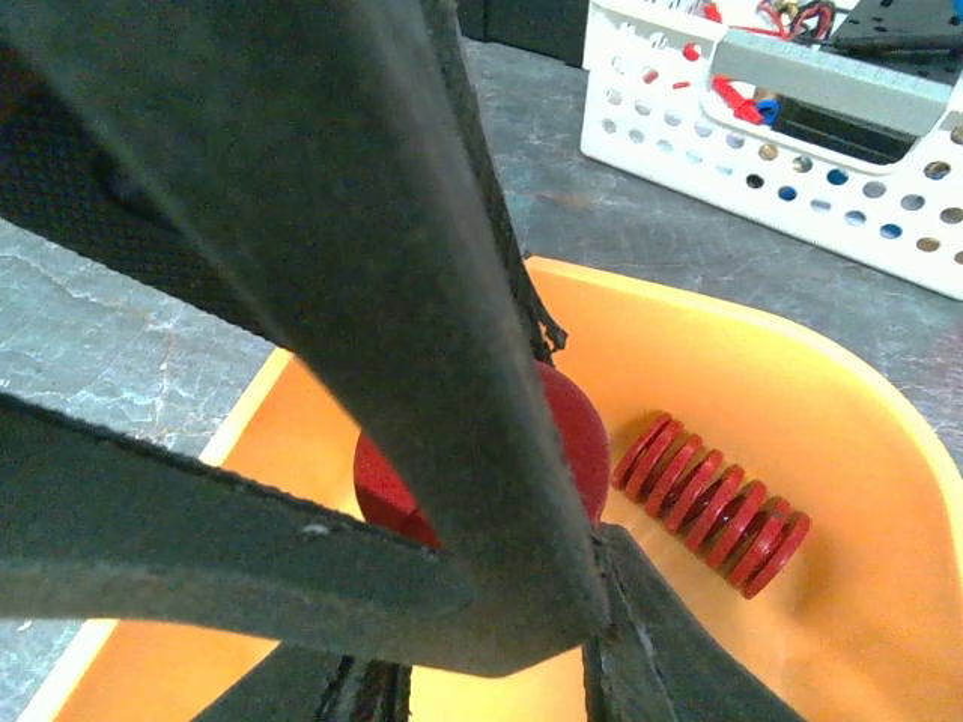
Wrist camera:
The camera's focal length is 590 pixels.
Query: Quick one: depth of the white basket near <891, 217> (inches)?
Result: It's about 9.3 in away.
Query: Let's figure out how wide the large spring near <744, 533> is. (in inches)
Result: Looks like 1.0 in.
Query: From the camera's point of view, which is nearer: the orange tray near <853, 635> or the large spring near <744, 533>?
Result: It's the orange tray.
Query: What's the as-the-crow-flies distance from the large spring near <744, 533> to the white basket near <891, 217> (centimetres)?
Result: I'd say 15.9 cm.
